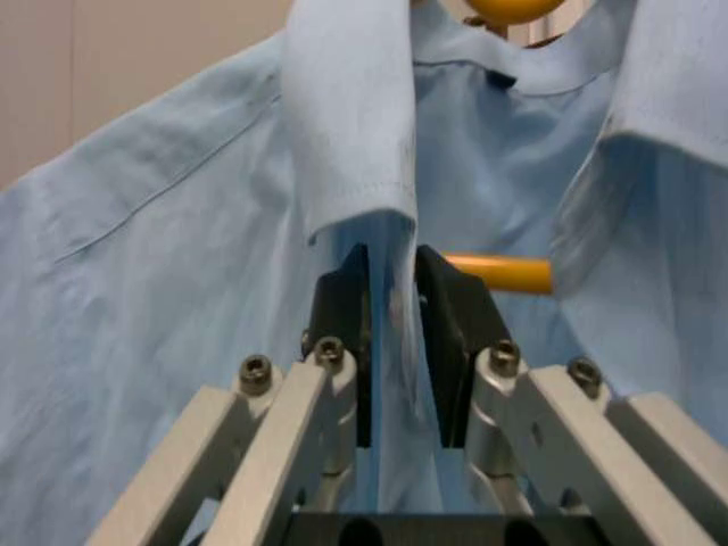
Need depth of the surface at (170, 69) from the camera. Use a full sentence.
The camera sees the surface at (170, 69) at a depth of 49.7 centimetres.
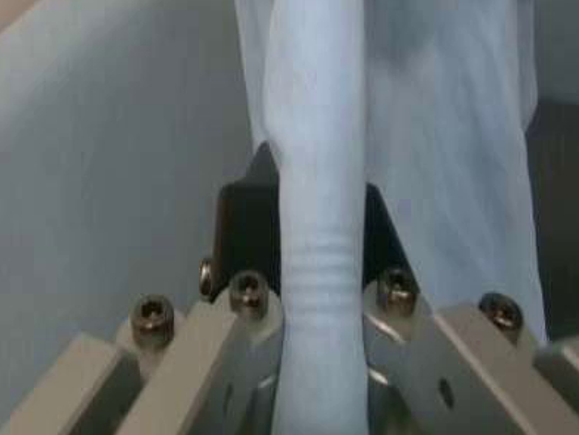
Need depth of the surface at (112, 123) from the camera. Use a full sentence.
The camera sees the surface at (112, 123) at a depth of 55.1 centimetres.
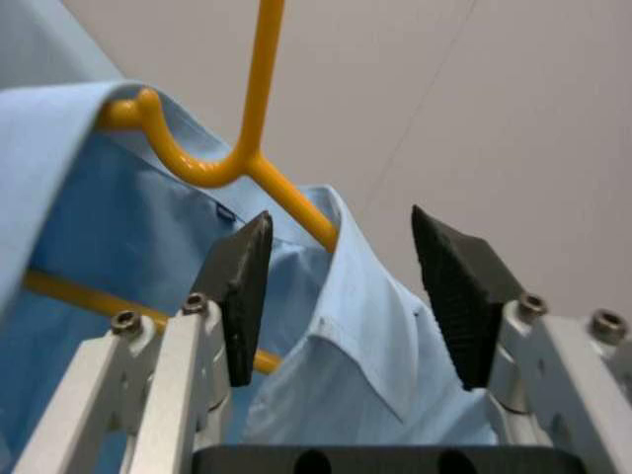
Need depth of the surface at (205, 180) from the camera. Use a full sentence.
The camera sees the surface at (205, 180) at a depth of 14.7 centimetres.
